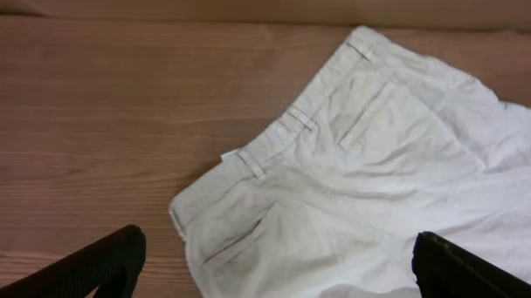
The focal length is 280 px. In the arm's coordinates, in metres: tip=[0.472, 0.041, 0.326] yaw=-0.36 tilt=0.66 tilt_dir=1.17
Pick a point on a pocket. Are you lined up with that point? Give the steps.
Pocket: pixel (245, 240)
Going straight down, the gripper lands at: (272, 209)
Gap right in the picture ≈ -0.038 m
Gap up in the picture ≈ -0.046 m
Picture right, in the arm's axes = (cos(yaw), sin(yaw)) = (cos(-0.36), sin(-0.36)) = (0.936, -0.352)
Picture up, in the arm's axes = (-sin(yaw), cos(yaw)) = (0.352, 0.936)
Move = gap right × picture right + gap up × picture up = -0.038 × (0.936, -0.352) + (-0.046) × (0.352, 0.936) = (-0.052, -0.030) m
Target = tip + move = (0.472, 0.041) + (-0.052, -0.030) = (0.420, 0.011) m
Length of the move = √((-0.052)² + (-0.030)²) = 0.060 m
Lined up (within 0.02 m)? 0.060 ≥ 0.02, so no
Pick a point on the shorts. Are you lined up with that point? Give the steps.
Shorts: pixel (385, 162)
Going straight down, the gripper lands at: (272, 209)
Gap right in the picture ≈ 0.174 m
Gap up in the picture ≈ 0.072 m
Picture right, in the arm's axes = (cos(yaw), sin(yaw)) = (cos(-0.36), sin(-0.36)) = (0.936, -0.352)
Picture up, in the arm's axes = (-sin(yaw), cos(yaw)) = (0.352, 0.936)
Move = gap right × picture right + gap up × picture up = 0.174 × (0.936, -0.352) + 0.072 × (0.352, 0.936) = (0.188, 0.006) m
Target = tip + move = (0.472, 0.041) + (0.188, 0.006) = (0.660, 0.047) m
Length of the move = √(0.188² + 0.006²) = 0.188 m
Lined up (within 0.02 m)? 0.188 ≥ 0.02, so no
